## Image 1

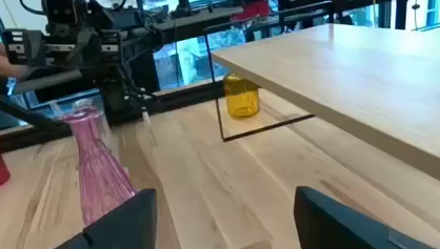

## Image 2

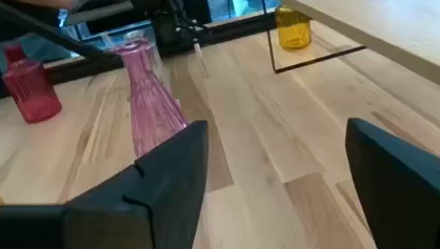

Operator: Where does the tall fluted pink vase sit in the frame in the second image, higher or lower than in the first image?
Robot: higher
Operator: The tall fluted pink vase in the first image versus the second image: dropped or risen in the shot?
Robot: dropped
